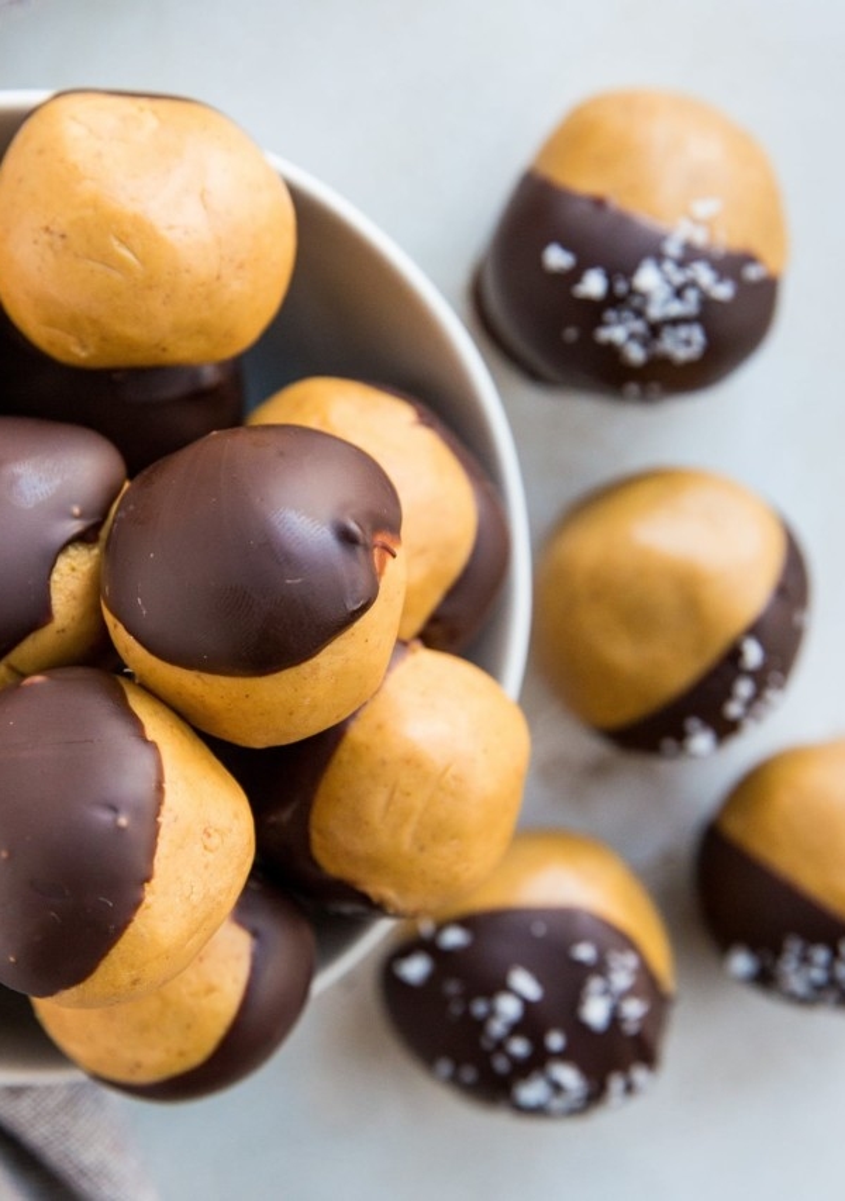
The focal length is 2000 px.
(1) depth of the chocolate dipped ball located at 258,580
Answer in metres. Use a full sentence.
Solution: The camera is separated from the chocolate dipped ball located at 258,580 by 0.198 metres.
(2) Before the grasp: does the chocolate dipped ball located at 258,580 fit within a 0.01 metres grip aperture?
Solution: no
